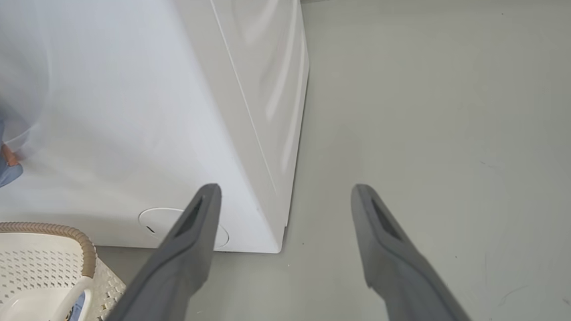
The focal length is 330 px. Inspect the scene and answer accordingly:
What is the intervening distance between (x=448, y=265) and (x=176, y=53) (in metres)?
0.351

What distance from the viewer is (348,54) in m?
0.643

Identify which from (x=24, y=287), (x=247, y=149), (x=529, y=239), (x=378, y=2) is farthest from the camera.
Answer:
(x=378, y=2)

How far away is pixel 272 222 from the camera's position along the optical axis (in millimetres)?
347

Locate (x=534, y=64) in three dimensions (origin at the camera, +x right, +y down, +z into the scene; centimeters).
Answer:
(41.1, -15.8, 53.2)

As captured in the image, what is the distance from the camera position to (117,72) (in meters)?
0.197

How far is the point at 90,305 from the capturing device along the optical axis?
11.96 inches

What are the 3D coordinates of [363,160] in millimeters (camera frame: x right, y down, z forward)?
(114, 0, 480)

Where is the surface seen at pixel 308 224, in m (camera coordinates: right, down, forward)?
(0.030, 0.082, 0.433)

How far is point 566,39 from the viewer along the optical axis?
21.77 inches

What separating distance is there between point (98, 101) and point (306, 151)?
0.335 m

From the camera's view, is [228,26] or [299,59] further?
[299,59]

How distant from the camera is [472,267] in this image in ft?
1.190

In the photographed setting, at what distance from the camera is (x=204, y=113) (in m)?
0.214

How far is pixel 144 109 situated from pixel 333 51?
1.698 feet

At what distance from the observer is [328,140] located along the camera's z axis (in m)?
0.517

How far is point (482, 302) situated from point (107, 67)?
0.395 m

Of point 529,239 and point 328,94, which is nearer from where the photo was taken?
point 529,239

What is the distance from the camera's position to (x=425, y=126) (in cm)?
49.6

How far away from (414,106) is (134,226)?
1.447 ft

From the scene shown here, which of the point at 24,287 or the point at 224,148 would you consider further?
the point at 24,287

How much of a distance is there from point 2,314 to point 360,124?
0.584 m

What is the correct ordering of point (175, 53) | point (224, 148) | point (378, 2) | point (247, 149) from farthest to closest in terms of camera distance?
1. point (378, 2)
2. point (247, 149)
3. point (224, 148)
4. point (175, 53)
